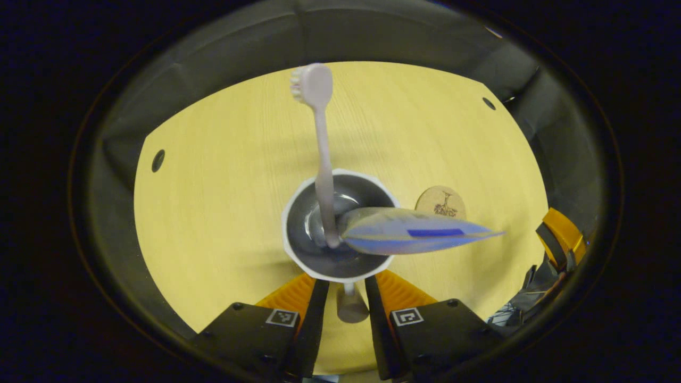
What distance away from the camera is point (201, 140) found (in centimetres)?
25.3

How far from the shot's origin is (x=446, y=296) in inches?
8.41

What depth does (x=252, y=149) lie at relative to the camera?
25.0cm

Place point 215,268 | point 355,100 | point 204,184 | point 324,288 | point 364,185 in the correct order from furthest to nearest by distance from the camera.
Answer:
point 355,100 → point 204,184 → point 215,268 → point 364,185 → point 324,288

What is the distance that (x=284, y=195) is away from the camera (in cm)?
23.7

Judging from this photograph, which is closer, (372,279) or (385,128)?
(372,279)

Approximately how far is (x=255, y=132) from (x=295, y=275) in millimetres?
275

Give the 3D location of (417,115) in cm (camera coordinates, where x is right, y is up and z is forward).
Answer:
(15.5, 18.0, 28.0)

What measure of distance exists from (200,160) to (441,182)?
448 millimetres

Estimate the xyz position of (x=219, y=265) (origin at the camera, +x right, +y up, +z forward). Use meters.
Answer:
(-0.200, -0.133, 0.206)

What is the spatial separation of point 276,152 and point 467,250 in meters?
0.386

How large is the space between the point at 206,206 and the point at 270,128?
19.2 cm

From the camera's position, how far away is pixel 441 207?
0.243 m

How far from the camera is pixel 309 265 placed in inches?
5.01

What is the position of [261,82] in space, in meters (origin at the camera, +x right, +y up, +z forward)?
(-0.189, 0.306, 0.291)

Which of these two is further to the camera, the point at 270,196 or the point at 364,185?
the point at 270,196

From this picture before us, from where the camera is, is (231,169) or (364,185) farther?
(231,169)

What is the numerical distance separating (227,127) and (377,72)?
37.0 centimetres

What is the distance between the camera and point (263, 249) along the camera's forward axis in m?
0.219

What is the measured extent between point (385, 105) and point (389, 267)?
0.328m

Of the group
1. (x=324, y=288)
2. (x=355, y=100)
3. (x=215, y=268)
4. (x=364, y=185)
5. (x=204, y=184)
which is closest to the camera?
(x=324, y=288)

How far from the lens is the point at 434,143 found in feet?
0.881

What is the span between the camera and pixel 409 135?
26.9 centimetres
